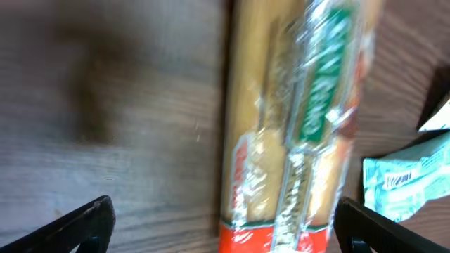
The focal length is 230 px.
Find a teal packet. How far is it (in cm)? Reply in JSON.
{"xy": [406, 176], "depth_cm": 21.2}
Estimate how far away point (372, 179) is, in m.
0.212
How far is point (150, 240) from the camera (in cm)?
14.8
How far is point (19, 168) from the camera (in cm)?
10.4
